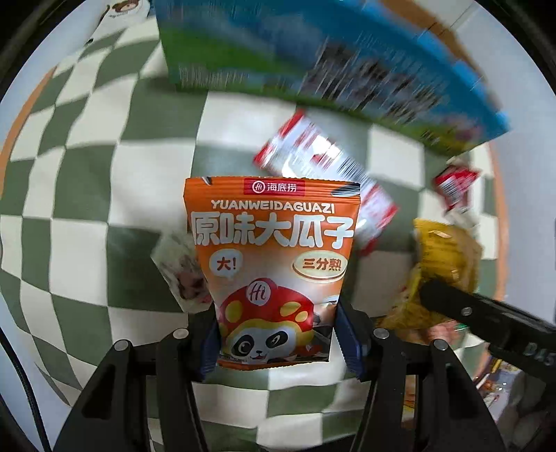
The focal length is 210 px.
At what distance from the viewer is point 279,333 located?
3.72 inches

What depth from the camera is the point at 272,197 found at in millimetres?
84

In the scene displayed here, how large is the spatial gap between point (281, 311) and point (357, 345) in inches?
1.48

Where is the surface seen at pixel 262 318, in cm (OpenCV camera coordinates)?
(-0.7, 3.9, 9.4)

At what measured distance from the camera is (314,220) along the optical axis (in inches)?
3.46

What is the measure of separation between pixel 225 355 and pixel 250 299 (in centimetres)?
3.9

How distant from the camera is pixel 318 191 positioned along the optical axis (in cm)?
8.4

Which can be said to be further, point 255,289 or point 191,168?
point 191,168

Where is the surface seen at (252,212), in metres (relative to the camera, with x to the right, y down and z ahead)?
(-0.011, -0.009, 0.085)

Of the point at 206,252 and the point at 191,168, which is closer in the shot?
the point at 206,252

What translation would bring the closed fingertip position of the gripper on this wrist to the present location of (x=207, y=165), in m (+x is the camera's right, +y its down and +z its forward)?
(-0.060, -0.094, 0.038)

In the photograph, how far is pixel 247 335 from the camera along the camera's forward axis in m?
0.094

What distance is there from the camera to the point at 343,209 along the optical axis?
8.7 cm

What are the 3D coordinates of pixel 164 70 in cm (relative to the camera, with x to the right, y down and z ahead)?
(-12.1, -17.5, 15.1)

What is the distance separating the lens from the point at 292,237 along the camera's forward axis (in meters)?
0.088

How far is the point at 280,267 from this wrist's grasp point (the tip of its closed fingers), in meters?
0.045

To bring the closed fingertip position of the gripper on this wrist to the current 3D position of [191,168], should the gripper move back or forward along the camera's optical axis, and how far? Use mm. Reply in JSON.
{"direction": "forward", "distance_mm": 36}

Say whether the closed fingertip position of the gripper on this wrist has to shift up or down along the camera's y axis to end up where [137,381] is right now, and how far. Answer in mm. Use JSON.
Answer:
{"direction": "down", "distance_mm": 22}

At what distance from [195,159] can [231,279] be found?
12.6 centimetres

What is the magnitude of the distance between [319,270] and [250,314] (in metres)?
0.038

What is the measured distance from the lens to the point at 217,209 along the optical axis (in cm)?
8.3

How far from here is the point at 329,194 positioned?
85 millimetres
